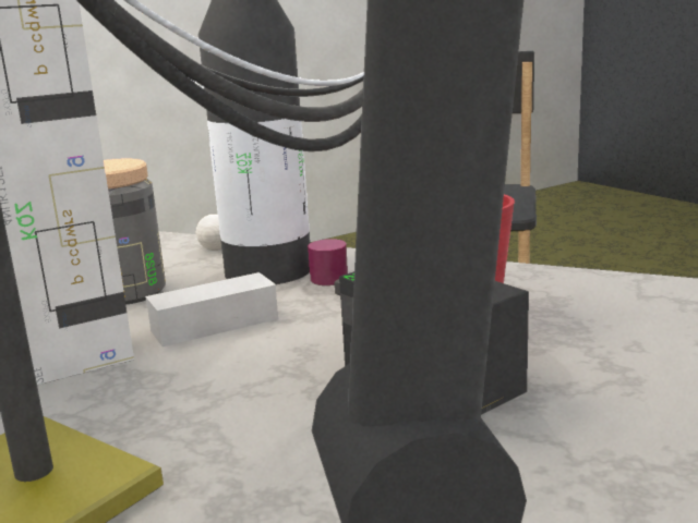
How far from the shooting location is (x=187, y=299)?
0.63 meters

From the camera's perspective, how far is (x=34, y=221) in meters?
0.54

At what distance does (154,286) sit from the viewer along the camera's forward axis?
2.373ft

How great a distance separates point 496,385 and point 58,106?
34.5 centimetres

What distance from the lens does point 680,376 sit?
527mm

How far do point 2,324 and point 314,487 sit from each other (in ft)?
0.61

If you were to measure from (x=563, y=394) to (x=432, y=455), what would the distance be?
0.30m

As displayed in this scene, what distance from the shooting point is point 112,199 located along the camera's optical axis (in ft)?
2.23

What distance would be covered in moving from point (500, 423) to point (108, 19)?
0.33m

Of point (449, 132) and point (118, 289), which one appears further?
point (118, 289)

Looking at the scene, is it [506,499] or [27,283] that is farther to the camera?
[27,283]

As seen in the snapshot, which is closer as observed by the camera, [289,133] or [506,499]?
[506,499]

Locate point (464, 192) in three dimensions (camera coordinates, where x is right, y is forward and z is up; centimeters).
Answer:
(3.2, 22.0, 1.9)

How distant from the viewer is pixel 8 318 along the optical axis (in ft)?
1.30

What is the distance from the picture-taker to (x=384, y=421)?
0.796 ft

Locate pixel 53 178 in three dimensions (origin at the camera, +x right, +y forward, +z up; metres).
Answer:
(-0.203, 0.538, 0.057)

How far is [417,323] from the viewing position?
0.23 meters

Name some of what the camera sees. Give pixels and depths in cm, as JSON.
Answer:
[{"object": "block", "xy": [212, 308], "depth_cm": 63.3}, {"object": "cylinder", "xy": [327, 260], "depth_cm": 72.7}, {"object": "ball", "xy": [209, 232], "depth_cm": 84.1}]
